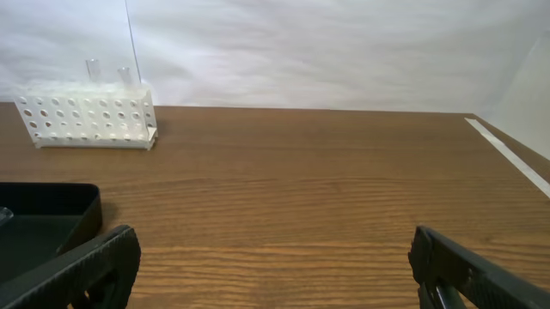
Tell me the distance between the camera and the tray @ (47,206). Tell me briefly.
Answer: Roughly 12.4in from the viewpoint.
Less than 30in from the camera: is that where the rack @ (86,116) is? Reply YES or NO.
Answer: YES.
How much deeper does the surface at (147,21) sit in the image than the surface at (131,175)? Tell me briefly.
Answer: About 4.6in.
i need the depth for the surface at (200,120)
Answer in a sentence.
Answer: The depth is 21.8in.
I'd like to know how much farther the surface at (368,33) is than the surface at (59,172) from where the camera is. Tell me briefly.
Answer: Close to 6.4in.
Between the tray @ (47,206) and the rack @ (86,116), what's the distance? Tell me briefly.
Answer: Best guess: 6.2in.
How far is the surface at (458,99) from where the picture was taken? Answer in a sentence.
Answer: Its depth is about 25.8in.
How far back from the lens is the surface at (335,81)? Answer in a sentence.
Answer: That's 23.9in.
